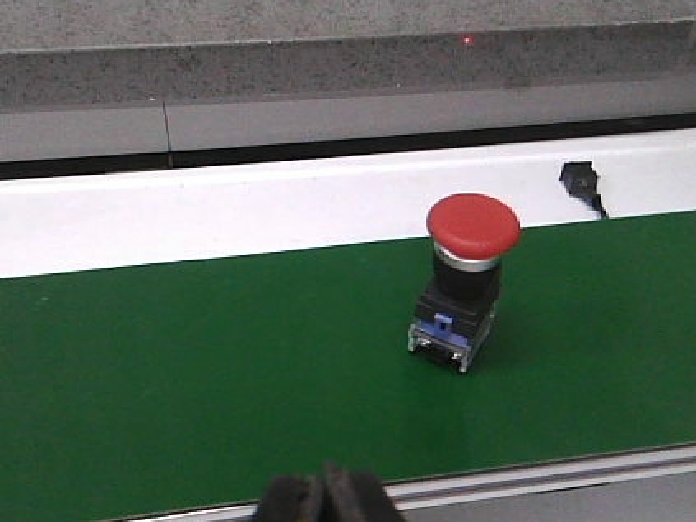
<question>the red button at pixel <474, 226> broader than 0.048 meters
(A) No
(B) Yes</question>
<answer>A</answer>
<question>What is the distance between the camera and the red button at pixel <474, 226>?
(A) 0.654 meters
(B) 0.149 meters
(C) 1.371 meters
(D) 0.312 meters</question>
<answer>D</answer>
